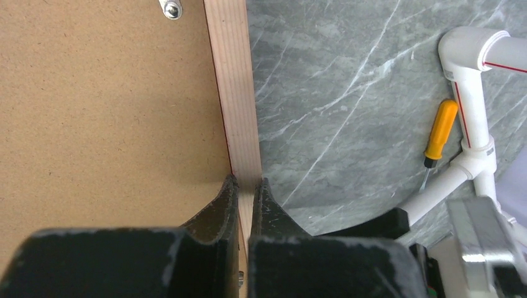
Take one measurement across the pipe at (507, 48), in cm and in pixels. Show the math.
Actual size ~ 2.4 cm
Edge pixels: (505, 68), (509, 37)
Apparent size = sqrt((509 - 505)**2 + (68 - 37)**2) = 31 px
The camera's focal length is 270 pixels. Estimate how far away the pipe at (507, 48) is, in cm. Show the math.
Distance from the camera = focal length * actual size / apparent size = 270 * 2.4 / 31 = 20.9 cm
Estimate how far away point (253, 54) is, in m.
0.201
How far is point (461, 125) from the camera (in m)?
0.323
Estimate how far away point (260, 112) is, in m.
0.227
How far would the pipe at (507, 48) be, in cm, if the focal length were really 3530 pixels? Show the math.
Distance from the camera = focal length * actual size / apparent size = 3530 * 2.4 / 31 = 273.3 cm
